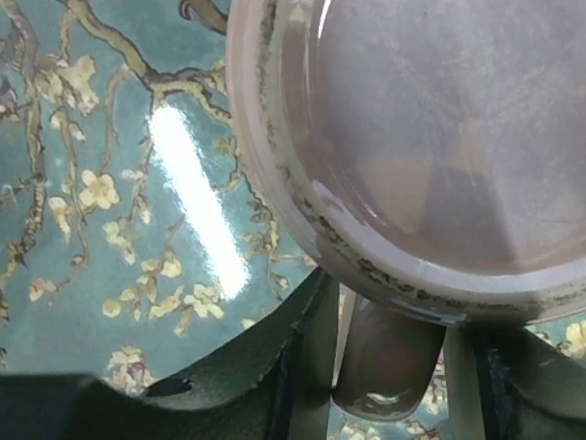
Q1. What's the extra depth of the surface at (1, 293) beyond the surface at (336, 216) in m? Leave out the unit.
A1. 0.155

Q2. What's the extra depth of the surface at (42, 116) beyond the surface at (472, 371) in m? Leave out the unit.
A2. 0.130

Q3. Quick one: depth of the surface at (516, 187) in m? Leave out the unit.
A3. 0.084

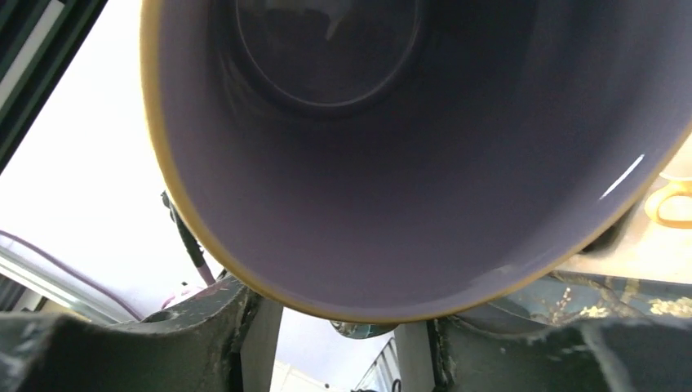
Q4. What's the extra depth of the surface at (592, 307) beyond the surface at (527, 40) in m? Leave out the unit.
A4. 0.335

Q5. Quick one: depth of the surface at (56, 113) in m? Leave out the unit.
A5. 0.743

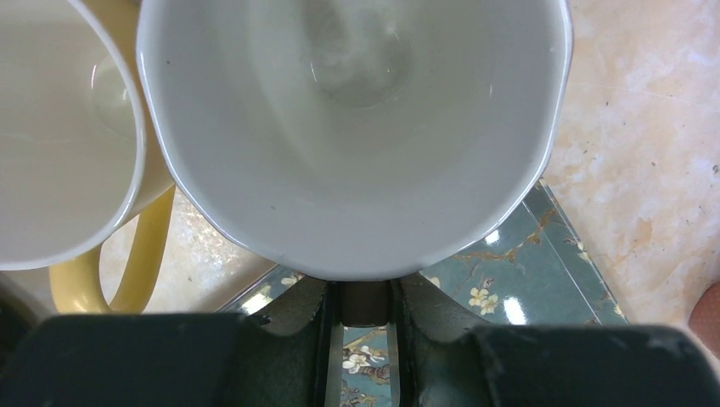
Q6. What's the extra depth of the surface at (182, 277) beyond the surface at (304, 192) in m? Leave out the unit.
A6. 0.123

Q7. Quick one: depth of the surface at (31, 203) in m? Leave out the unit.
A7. 0.111

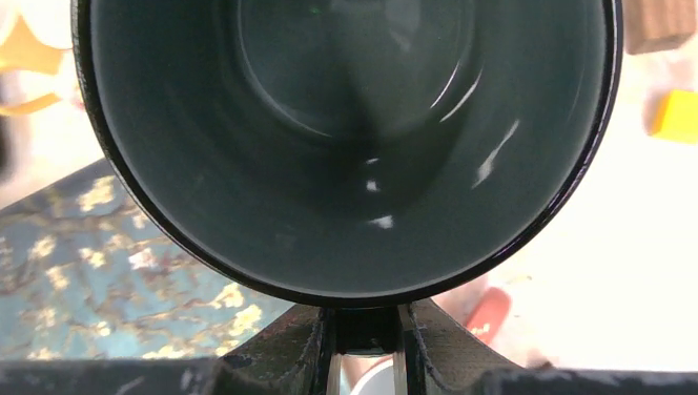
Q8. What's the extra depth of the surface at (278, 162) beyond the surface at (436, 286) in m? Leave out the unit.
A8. 0.032

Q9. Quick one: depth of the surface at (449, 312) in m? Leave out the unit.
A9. 0.320

